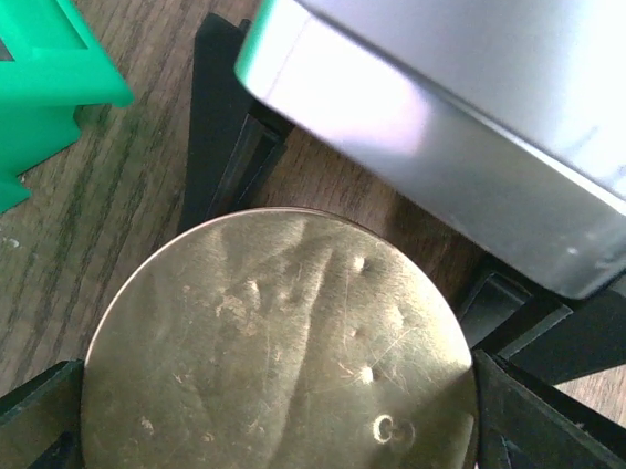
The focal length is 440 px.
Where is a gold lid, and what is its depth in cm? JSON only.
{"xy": [278, 334], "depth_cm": 8.9}
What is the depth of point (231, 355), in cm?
8.8
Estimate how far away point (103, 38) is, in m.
0.164
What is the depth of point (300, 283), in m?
0.090
